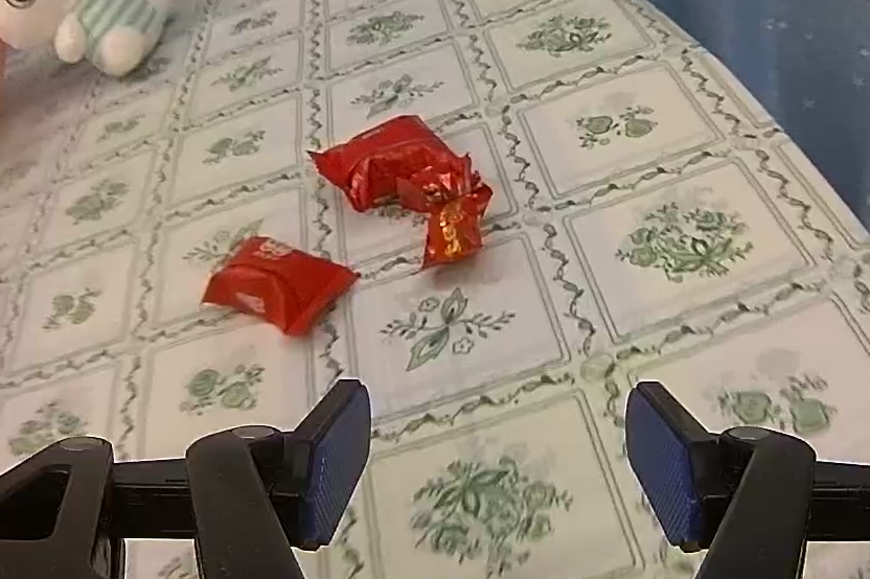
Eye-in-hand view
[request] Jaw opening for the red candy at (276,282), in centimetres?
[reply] 3.4
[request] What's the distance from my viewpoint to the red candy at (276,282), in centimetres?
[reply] 32.6
